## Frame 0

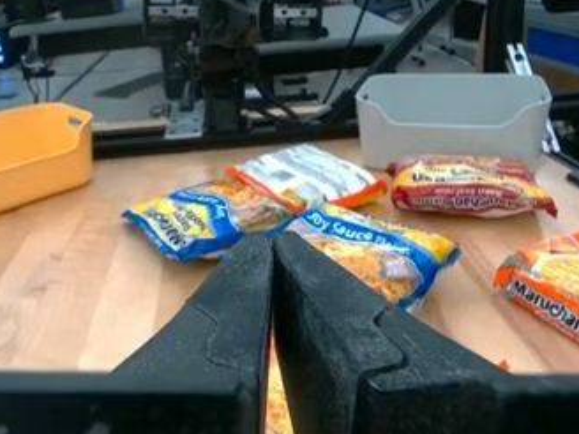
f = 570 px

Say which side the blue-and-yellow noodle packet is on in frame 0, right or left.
left
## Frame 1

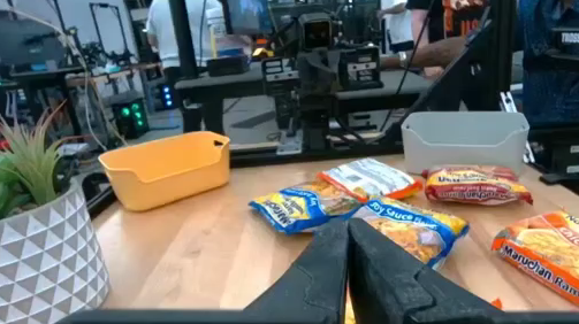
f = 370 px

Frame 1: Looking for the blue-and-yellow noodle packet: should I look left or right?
right
